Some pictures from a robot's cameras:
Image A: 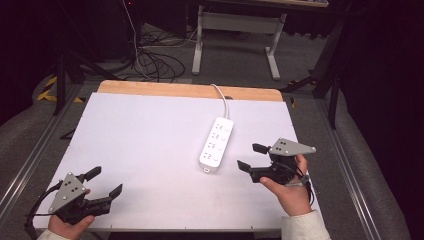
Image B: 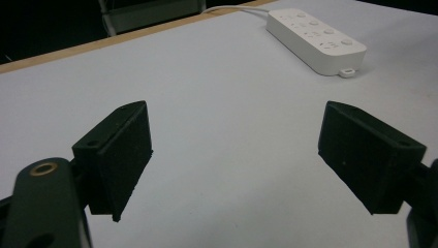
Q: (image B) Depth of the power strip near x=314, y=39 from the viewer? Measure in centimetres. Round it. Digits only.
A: 34
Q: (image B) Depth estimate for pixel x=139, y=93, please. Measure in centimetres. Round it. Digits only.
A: 31
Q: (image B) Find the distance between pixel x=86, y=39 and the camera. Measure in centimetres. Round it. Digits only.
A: 159
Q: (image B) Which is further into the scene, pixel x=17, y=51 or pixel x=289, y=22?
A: pixel x=17, y=51
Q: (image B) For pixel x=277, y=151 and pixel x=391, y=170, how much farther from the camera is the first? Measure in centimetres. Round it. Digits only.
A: 15
